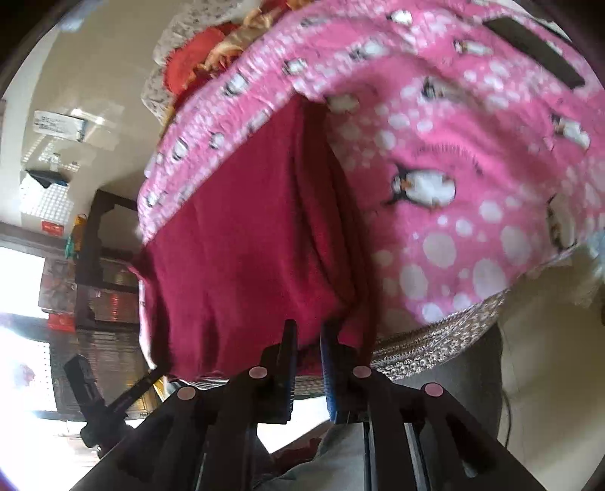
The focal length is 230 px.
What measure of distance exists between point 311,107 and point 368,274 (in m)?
0.17

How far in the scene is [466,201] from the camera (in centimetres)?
10.7

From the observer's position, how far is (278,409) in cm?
6.9

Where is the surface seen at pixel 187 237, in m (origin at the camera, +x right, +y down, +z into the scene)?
(-0.150, -0.040, 0.270)

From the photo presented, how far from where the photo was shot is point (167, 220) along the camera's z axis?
1.025ft

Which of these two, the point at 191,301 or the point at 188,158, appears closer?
the point at 191,301

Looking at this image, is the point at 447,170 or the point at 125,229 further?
the point at 125,229

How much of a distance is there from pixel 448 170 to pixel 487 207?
4.0 cm

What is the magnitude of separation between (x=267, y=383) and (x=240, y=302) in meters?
0.13

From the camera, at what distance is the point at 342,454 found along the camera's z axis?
0.15 m

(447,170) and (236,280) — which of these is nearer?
(447,170)

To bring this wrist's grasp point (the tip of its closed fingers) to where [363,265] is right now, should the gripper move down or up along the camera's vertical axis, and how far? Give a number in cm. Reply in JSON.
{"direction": "up", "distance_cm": 3.8}

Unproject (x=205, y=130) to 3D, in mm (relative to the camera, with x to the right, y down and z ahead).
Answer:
(-188, -263, 361)

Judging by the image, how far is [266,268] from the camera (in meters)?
0.19

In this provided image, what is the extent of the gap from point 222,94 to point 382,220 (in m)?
0.39

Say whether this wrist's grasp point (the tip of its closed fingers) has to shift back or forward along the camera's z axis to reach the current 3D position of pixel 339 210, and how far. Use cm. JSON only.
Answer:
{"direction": "forward", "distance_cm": 3.1}

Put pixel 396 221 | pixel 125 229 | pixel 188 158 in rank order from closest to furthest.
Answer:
1. pixel 396 221
2. pixel 188 158
3. pixel 125 229

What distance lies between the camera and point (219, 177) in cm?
23.9

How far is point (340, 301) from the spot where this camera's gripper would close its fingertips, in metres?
0.03

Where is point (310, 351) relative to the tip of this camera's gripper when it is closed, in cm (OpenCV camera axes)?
(0.3, 1.8, 1.8)

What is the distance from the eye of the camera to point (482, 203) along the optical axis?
99 mm

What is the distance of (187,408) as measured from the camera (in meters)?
0.06

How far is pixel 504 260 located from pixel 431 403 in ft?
0.26

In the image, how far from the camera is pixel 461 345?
0.327ft

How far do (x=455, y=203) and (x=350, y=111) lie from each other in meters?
0.14

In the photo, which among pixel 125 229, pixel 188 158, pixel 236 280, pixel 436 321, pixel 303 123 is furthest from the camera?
pixel 125 229

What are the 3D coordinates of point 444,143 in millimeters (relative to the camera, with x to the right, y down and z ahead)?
(98, -87, 125)
